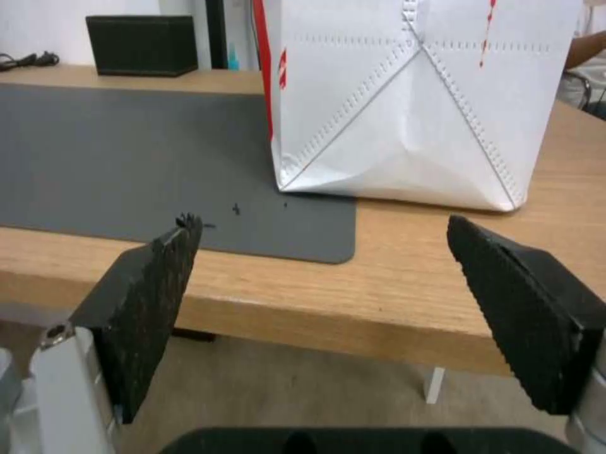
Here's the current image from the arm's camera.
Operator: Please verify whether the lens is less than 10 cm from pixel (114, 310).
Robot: yes
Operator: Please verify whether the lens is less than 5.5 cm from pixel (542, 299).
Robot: no
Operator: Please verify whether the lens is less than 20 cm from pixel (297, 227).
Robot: no
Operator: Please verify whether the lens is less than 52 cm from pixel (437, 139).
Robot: yes
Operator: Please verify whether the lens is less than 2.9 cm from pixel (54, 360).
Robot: no
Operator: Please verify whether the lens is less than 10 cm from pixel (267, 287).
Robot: no
